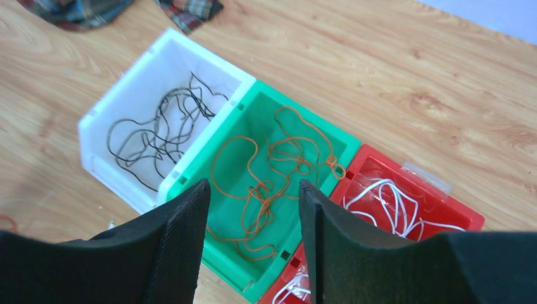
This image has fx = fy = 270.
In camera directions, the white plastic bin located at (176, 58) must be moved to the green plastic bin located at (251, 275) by 0.090 metres to the right, 0.224 metres down and 0.061 metres back.
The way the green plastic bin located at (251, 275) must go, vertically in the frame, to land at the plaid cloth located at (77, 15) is up.
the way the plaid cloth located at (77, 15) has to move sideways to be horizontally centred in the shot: right.
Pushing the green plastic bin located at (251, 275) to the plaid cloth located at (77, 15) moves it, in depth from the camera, farther
